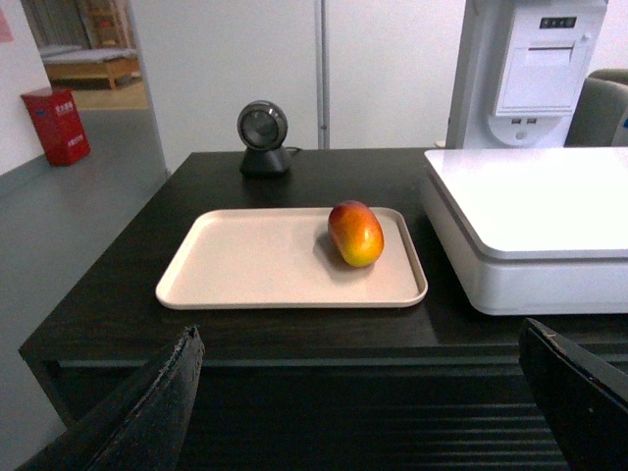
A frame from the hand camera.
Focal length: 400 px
I'm trying to figure out which is smaller in real life, the mango or the round scanner. Which is it? Answer: mango
Toward the beige tray at x=246, y=266 in the image: is the round scanner moved up or down? Answer: down
If the round scanner is your reference, is the mango up or down in this image? Answer: down
The beige tray at x=246, y=266 is the target. Which way does the mango have to move in the image to reach it, right or left? Answer: left
